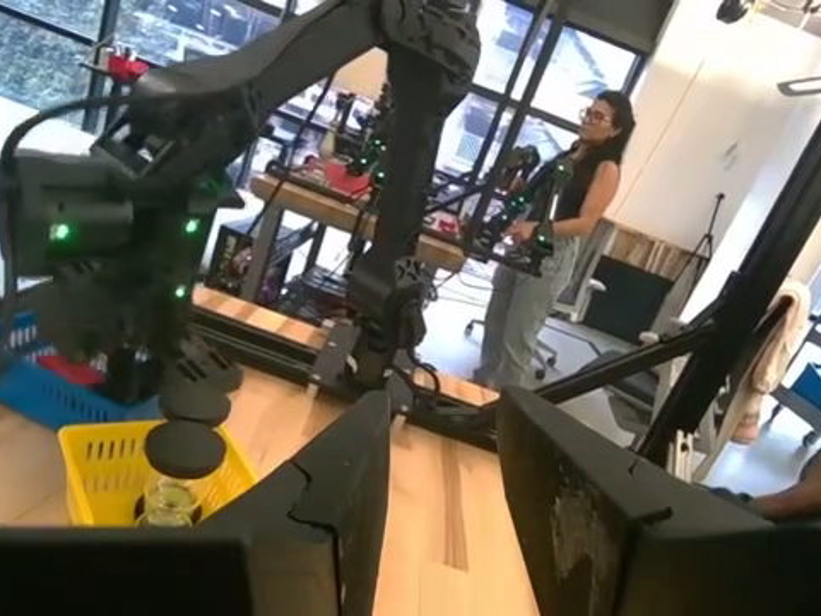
The yellow tray near <108, 469> lies ahead of the gripper tips, along the gripper axis, by 226 millimeters.
The sideways correction needed to align the end effector with the yellow tray near <108, 469> is 213 millimeters left.
Looking through the wrist camera, the vertical separation between the gripper's forward line and the yellow tray near <108, 469> is 178 millimeters down.
